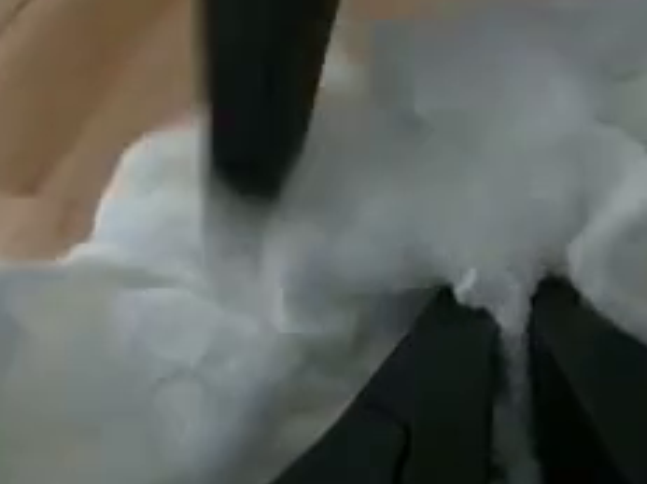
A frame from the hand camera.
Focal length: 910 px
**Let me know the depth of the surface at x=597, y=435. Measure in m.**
Around 0.068 m.

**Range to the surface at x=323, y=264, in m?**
It's 0.127 m away.

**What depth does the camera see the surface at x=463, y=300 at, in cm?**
Looks like 9.9 cm.

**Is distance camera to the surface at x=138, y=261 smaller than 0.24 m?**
Yes.

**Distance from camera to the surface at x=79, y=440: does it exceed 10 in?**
No.

